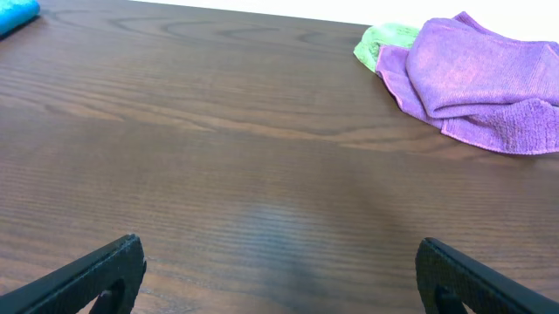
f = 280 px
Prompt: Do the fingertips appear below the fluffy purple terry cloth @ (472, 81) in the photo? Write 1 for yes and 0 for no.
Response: 1

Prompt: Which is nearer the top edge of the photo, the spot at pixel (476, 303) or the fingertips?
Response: the fingertips

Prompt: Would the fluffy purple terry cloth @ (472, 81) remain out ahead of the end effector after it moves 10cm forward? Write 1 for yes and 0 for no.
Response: 1

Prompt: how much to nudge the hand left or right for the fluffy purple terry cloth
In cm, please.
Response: right by 23.6cm

